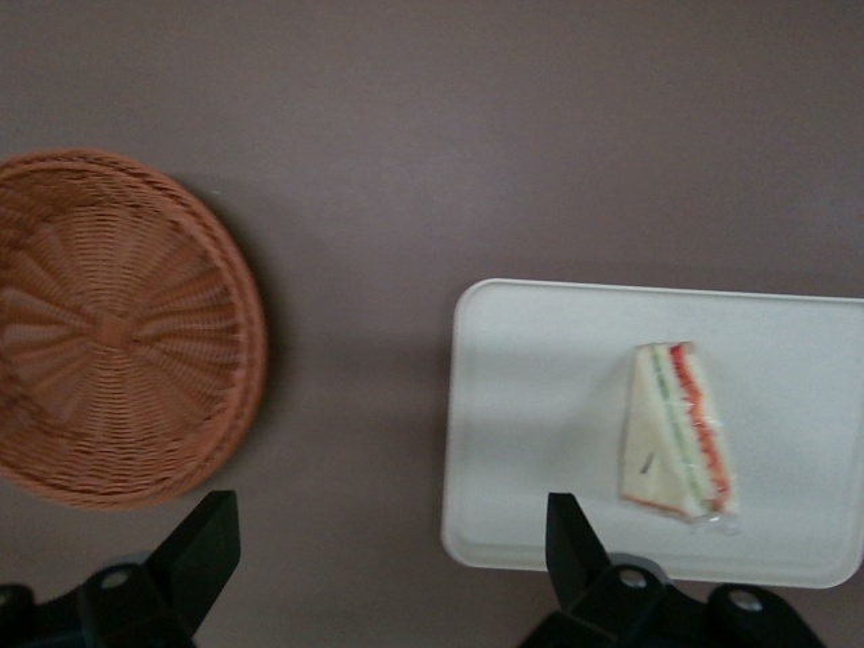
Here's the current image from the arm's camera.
| the basket at (x=115, y=324) lateral offset relative to the gripper | 26.6 centimeters to the left. |
| the tray at (x=540, y=405) left/right of gripper | Right. |
| the basket at (x=115, y=324) vertical offset from gripper line, end-effector frame | 0.9 centimeters up. |
